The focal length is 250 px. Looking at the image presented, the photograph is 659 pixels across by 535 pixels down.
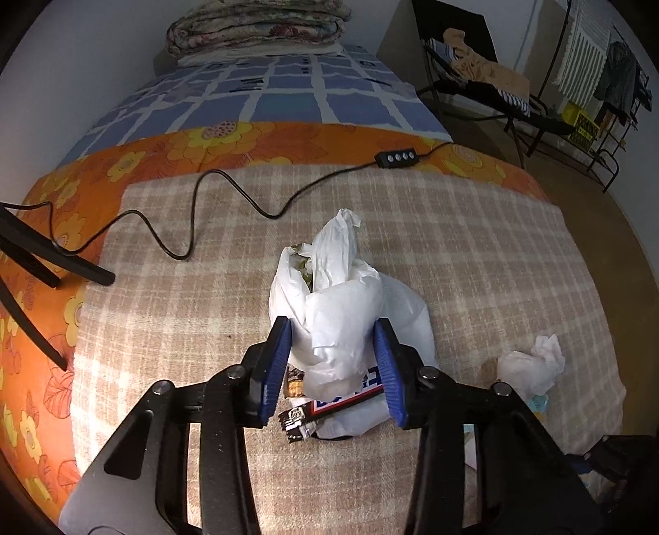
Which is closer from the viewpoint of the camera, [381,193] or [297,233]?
[297,233]

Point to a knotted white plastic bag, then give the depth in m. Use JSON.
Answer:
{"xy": [341, 313], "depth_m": 0.110}

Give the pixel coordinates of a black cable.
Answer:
[239, 189]

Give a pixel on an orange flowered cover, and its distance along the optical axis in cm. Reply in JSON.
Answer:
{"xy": [134, 177], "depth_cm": 25.4}

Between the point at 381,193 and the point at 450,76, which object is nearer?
the point at 381,193

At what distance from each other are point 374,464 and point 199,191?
0.280 meters

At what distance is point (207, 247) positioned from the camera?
0.197 m

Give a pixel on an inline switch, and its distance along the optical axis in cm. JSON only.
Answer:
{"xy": [394, 158], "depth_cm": 28.0}

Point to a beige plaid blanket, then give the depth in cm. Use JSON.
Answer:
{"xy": [473, 254], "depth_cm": 22.6}

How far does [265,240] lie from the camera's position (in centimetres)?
20.7

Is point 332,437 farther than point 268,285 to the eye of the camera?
No

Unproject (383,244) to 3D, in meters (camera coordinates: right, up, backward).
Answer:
(0.046, 0.014, -0.218)

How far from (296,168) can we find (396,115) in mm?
317

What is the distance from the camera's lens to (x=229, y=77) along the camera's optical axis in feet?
1.797

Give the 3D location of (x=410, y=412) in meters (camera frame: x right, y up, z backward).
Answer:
(0.023, -0.044, -0.061)

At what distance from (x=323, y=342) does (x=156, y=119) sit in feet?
1.970

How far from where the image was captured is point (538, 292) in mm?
211

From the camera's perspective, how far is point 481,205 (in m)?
0.270

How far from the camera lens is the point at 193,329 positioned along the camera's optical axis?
159 mm

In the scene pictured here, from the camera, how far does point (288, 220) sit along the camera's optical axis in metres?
0.221

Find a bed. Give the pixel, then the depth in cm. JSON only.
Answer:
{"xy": [288, 99], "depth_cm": 44.6}

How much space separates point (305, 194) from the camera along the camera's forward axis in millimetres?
240

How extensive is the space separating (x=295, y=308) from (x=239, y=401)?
5.6 centimetres
